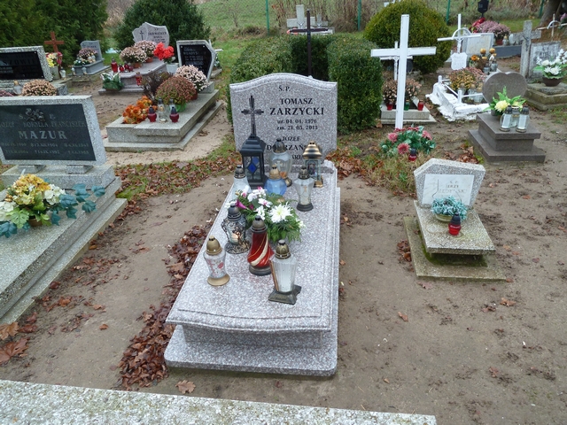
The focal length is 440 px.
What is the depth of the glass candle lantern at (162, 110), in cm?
508.8
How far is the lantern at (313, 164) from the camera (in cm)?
313.3
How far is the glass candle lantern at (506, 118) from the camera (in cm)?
423.6
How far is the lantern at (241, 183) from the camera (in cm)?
313.1
